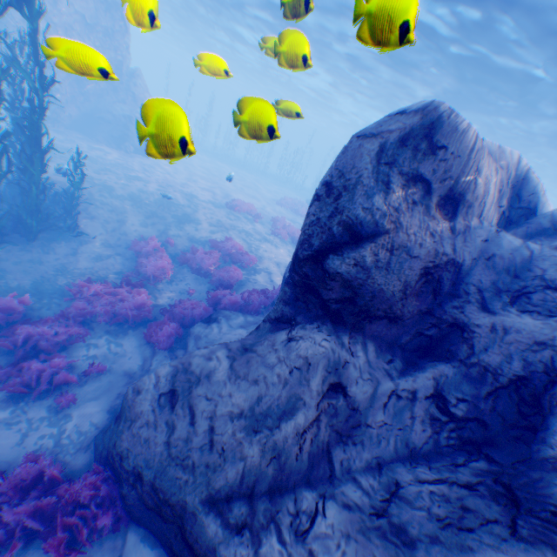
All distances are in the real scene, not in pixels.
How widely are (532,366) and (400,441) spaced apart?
213cm

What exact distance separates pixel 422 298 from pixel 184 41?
54.9 m

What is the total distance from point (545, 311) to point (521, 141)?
91.3ft

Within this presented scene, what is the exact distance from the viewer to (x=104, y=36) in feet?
65.2

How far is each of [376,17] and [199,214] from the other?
15501 millimetres

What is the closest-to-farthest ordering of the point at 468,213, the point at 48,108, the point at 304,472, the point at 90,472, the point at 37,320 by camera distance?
the point at 304,472
the point at 468,213
the point at 90,472
the point at 37,320
the point at 48,108

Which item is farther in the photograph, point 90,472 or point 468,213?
point 90,472

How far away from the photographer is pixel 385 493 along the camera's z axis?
3820 millimetres

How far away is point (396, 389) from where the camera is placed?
4.45 meters

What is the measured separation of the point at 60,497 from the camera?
482 cm

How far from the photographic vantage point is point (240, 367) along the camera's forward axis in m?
4.72

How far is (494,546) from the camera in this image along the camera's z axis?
2.81 m

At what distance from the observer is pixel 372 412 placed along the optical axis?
4406 millimetres

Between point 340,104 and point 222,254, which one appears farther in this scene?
point 340,104

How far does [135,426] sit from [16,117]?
11.4 m

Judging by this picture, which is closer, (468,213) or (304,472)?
(304,472)

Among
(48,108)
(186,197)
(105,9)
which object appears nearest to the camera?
(48,108)

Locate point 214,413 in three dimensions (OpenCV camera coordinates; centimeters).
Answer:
(-101, 214, 441)

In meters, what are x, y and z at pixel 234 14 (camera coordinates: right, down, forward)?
(-3.69, -22.15, 23.36)

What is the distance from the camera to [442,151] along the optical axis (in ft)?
14.0

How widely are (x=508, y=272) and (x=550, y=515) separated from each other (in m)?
3.37

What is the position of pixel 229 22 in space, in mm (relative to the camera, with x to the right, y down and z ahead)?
(-4546, -23698, 25750)

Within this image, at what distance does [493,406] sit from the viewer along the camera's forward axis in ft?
13.4
